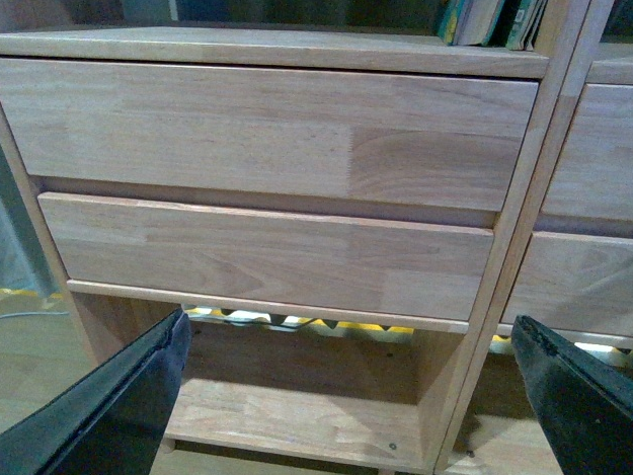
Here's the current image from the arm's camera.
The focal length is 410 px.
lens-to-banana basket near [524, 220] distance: Not in this picture.
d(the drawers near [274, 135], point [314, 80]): 6.7 centimeters.
